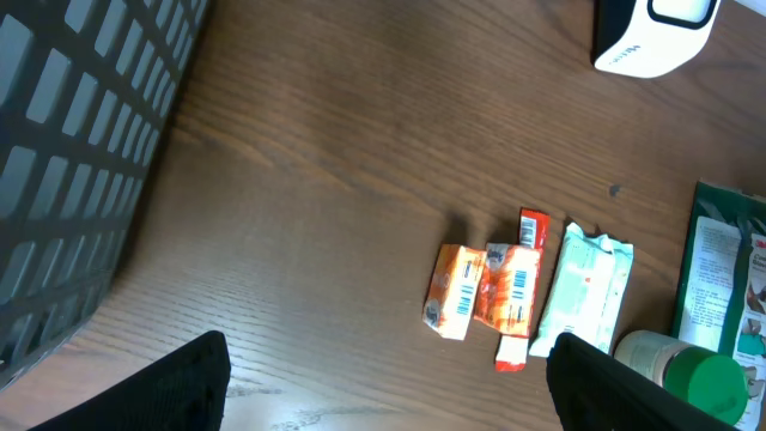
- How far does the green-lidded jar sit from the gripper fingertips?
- About 0.368 m straight-line.
